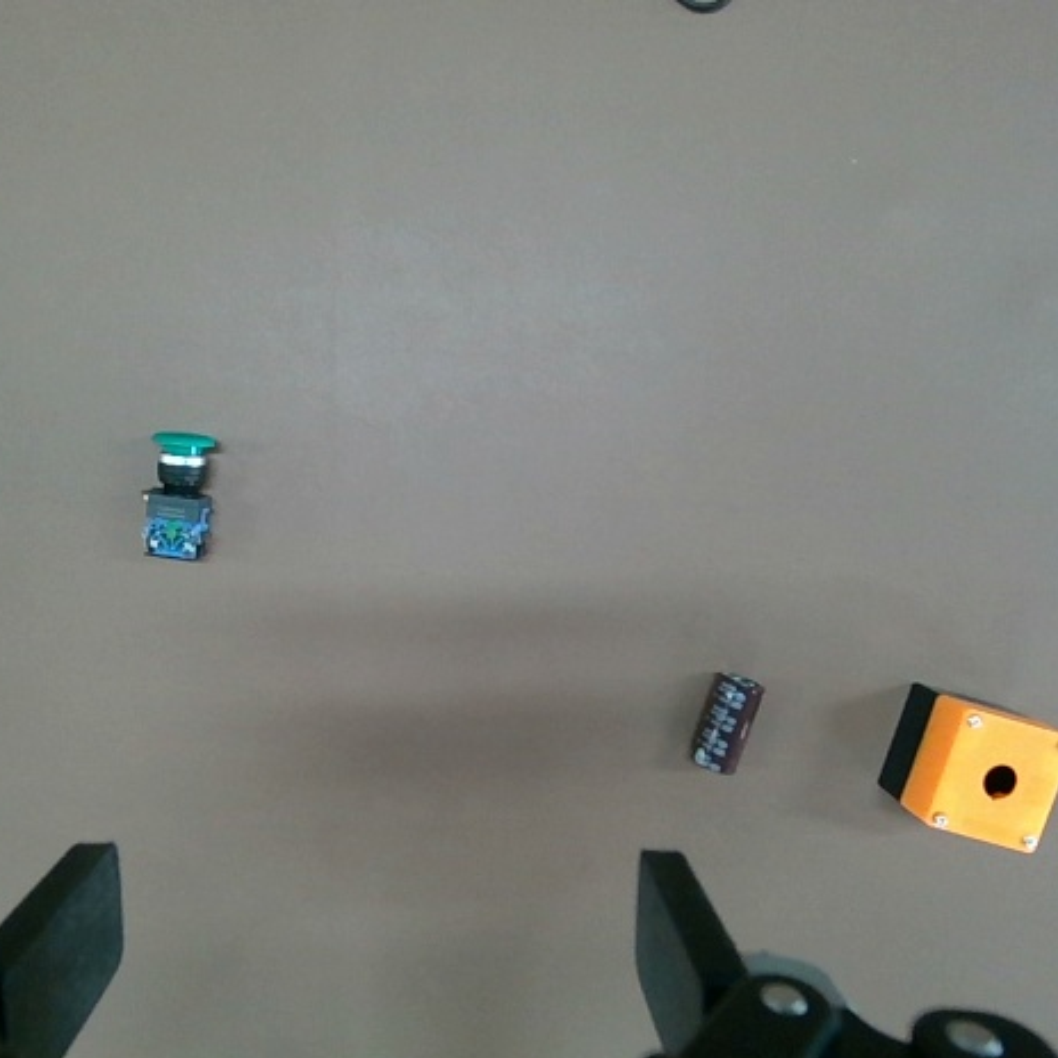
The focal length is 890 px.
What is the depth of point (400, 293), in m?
0.56
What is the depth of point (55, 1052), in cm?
12.3
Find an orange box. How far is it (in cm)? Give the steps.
Location: (979, 769)
Opposite edges: (952, 831), (997, 707)
Size in pixels = √((997 - 952)² + (831 - 707)²) = 132 px
Physical size ≈ 8.3 cm
Depth = focal length · physical size / size in pixels = 890 · 8.3 / 132 = 56.0 cm
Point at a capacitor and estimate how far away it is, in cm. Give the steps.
Location: (730, 705)
Opposite edges: (710, 770), (741, 675)
Size in pixels = √((741 - 710)² + (770 - 675)²) = 100 px
Physical size ≈ 6.6 cm
Depth = focal length · physical size / size in pixels = 890 · 6.6 / 100 = 58.7 cm
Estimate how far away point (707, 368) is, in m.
0.57
